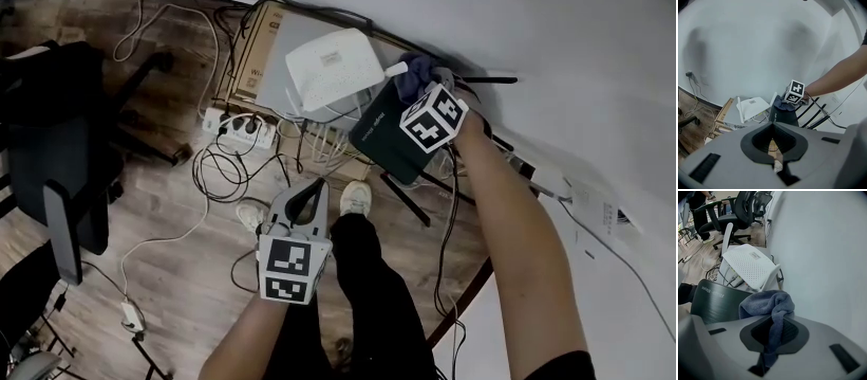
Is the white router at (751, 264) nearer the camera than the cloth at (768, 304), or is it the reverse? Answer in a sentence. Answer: The cloth sits closer.
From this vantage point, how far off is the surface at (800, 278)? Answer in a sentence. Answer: Its depth is about 6.3 inches.
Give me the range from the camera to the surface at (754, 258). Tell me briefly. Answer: 6.7 inches.
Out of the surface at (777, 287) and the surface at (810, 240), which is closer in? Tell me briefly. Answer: The surface at (810, 240), by the look of it.
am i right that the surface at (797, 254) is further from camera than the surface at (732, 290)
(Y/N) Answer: Y
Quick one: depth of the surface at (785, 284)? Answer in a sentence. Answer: That's 9.8 inches.
